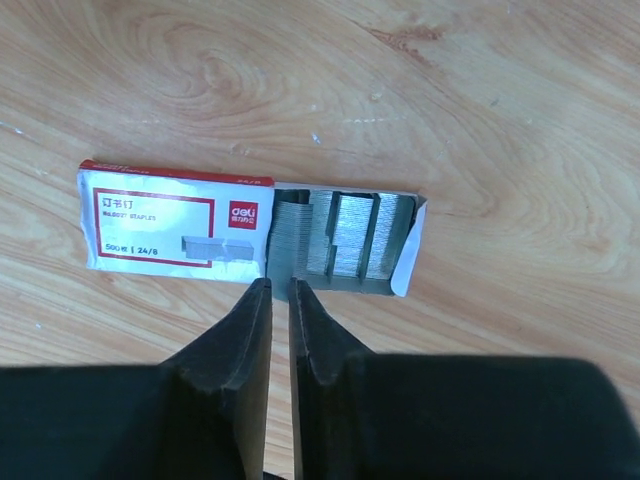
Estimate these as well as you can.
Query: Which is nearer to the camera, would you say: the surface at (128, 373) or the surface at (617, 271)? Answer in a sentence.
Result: The surface at (128, 373) is closest.
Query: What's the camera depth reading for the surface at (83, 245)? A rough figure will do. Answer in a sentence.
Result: It's 162 millimeters away.
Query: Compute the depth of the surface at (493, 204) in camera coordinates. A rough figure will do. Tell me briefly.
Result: Somewhere near 168 millimeters.
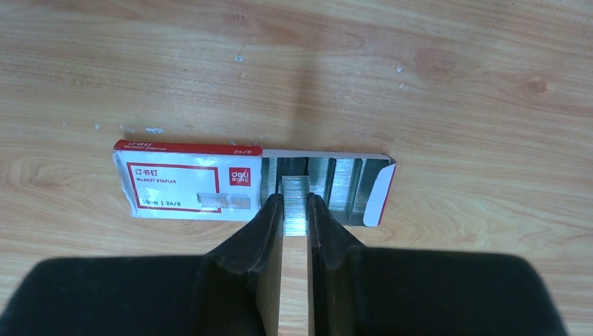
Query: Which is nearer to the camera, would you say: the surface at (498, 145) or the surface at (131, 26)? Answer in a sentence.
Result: The surface at (131, 26) is closest.
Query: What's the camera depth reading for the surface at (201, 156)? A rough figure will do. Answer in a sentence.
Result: It's 135 millimeters away.
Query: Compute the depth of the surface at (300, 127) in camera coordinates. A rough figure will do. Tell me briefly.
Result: Somewhere near 142 millimeters.
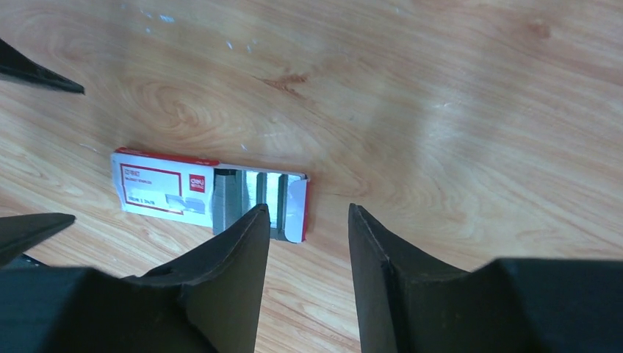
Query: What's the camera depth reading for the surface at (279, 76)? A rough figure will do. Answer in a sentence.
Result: It's 161 millimeters away.
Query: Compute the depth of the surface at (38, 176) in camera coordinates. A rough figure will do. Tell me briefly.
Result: Somewhere near 223 millimeters.
